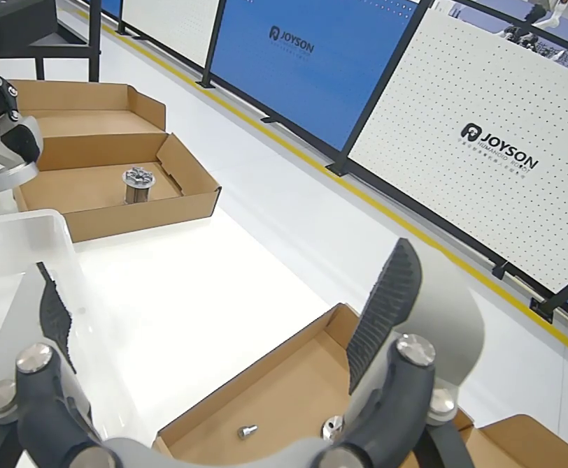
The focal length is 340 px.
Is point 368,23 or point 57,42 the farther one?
point 368,23

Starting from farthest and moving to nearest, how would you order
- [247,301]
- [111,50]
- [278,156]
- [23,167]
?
[111,50] → [278,156] → [247,301] → [23,167]

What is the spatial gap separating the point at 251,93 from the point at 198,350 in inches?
82.72

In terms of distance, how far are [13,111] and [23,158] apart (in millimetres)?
48

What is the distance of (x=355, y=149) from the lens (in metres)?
1.988

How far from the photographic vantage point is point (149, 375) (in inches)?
14.46

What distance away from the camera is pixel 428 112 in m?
1.707

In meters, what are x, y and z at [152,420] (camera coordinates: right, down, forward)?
(-0.135, 0.195, 0.338)

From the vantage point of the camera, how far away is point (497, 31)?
1.529 m

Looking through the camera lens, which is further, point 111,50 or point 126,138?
point 111,50

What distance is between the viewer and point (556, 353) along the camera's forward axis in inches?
57.13

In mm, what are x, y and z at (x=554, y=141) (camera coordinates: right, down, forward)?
(1095, -373, 1458)

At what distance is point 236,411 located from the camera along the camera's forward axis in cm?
37.5

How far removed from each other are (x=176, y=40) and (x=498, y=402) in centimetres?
274.8

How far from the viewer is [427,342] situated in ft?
0.274

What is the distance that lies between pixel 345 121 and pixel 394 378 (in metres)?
2.022

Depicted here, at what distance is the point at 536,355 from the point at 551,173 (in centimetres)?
73.5

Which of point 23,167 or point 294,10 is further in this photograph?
point 294,10

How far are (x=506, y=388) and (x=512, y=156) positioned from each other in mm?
949

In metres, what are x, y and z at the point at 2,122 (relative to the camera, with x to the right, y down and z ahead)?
(-0.272, -0.107, 0.285)

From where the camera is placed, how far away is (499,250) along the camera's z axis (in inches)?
68.41

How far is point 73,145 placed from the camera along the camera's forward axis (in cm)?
56.7

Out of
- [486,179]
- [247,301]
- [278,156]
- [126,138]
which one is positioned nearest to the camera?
[247,301]
